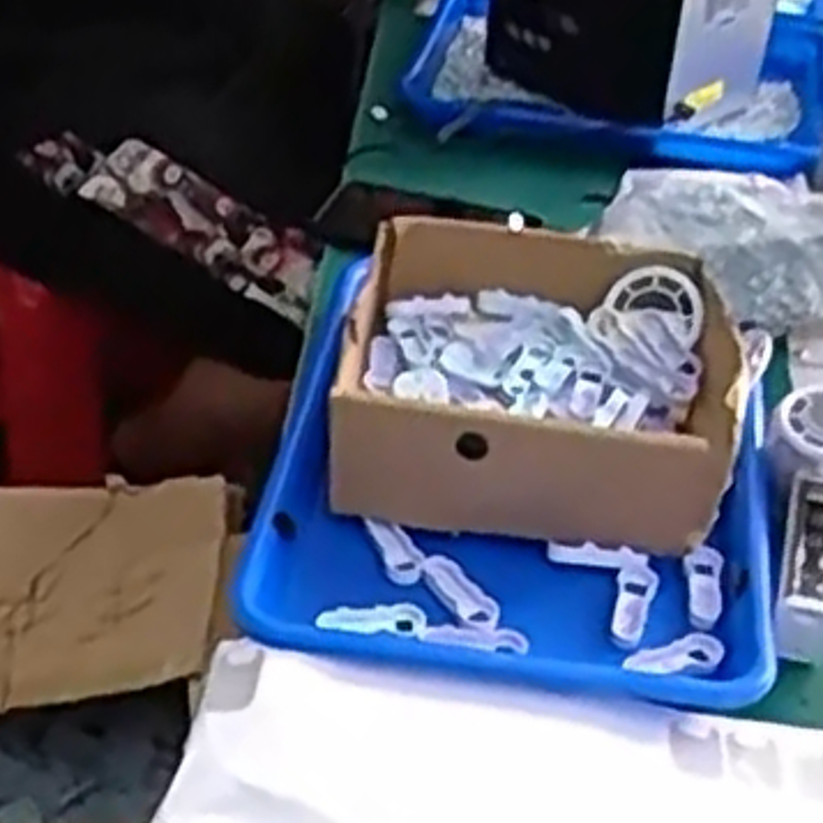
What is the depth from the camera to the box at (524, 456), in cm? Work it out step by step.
Edges: (330, 386), (747, 384)
Physical span across the line of sight ≈ 22.6 cm
Span in pixels = √((747 - 330)² + (386 - 384)²) = 417 px
Focal length ≈ 1470 px
Depth = focal length · physical span / span in pixels = 1470 · 22.6 / 417 = 79.7 cm
